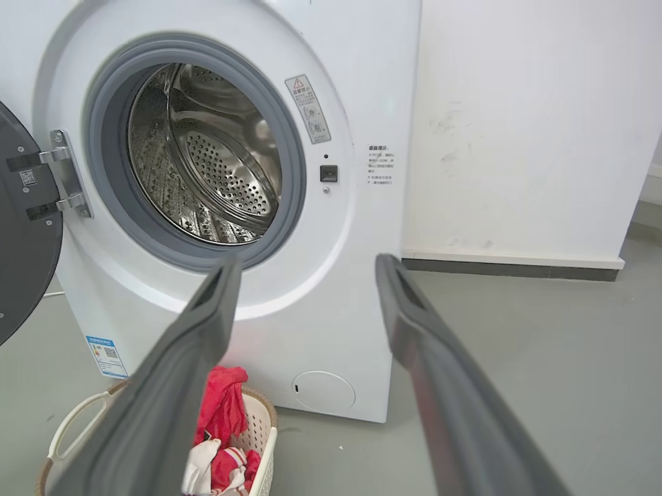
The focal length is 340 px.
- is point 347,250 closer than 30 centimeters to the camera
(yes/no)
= no
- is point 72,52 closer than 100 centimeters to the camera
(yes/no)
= yes
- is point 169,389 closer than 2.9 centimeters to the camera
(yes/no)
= no
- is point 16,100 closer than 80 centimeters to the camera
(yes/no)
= yes
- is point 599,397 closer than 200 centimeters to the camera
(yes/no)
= yes
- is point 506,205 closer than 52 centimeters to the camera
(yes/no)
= no
